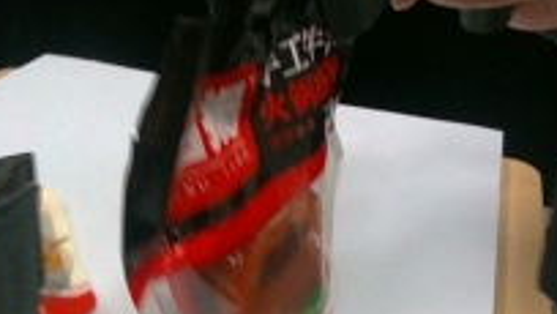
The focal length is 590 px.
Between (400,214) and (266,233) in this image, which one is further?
(400,214)

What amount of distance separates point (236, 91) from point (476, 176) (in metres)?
0.383

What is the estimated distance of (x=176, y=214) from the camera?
136 mm

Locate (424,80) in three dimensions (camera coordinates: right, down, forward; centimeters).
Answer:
(28.9, -15.2, 121.1)

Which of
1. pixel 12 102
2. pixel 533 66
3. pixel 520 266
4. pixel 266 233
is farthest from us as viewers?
pixel 533 66

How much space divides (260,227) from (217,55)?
0.055 meters

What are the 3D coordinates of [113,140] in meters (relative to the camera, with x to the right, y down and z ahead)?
(-0.144, -0.014, 0.509)

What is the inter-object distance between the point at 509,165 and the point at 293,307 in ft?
1.334

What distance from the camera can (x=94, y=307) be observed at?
12.57 inches

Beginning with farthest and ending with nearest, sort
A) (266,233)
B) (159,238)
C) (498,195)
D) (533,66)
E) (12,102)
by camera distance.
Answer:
(533,66), (12,102), (498,195), (266,233), (159,238)

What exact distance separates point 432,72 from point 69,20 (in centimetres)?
87.5

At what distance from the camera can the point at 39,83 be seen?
23.90 inches

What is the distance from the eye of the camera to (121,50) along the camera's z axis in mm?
1439

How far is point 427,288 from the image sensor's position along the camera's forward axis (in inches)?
14.41

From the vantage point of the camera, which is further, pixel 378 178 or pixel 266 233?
pixel 378 178

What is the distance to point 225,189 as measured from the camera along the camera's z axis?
0.150 meters

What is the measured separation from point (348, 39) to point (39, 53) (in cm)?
150.4

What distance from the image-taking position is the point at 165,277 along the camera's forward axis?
140mm

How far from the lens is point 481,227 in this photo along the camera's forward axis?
425 millimetres

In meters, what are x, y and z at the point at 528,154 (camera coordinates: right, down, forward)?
(0.511, -0.005, 1.256)

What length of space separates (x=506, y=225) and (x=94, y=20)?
3.970 feet

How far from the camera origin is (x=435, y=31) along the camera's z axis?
45.22 inches

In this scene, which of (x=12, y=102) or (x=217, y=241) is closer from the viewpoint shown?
(x=217, y=241)
